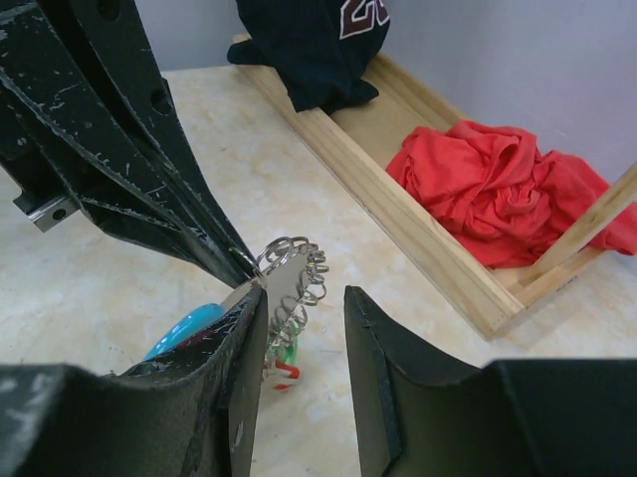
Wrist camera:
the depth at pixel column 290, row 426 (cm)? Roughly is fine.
29 centimeters
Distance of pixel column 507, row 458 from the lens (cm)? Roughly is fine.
4 centimeters
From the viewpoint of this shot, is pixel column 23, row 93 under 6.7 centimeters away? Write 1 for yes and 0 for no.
0
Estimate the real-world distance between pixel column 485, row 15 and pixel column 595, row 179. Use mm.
279 millimeters
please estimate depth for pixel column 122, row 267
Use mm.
356 millimeters
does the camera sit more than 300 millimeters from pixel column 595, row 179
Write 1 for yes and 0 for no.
1
